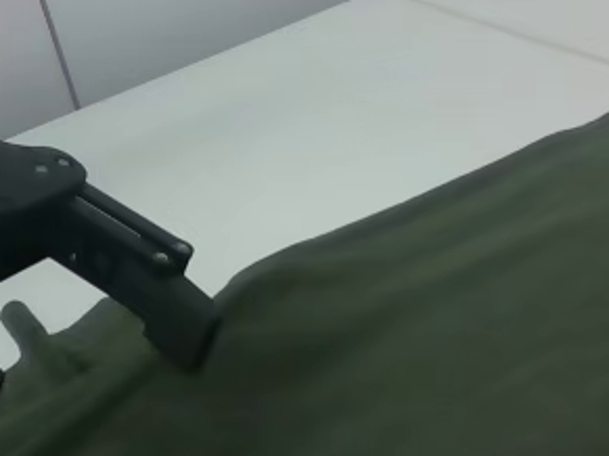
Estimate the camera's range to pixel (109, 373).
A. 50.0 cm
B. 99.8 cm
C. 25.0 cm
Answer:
A
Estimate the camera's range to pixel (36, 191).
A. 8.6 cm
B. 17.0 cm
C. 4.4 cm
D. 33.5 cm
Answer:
D
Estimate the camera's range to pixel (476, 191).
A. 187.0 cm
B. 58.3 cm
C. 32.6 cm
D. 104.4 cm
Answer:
B
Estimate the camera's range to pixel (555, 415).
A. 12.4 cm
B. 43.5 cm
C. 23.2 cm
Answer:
B
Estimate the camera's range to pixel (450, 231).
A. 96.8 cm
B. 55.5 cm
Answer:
B
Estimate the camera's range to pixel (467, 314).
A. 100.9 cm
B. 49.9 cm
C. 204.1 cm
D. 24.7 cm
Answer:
B
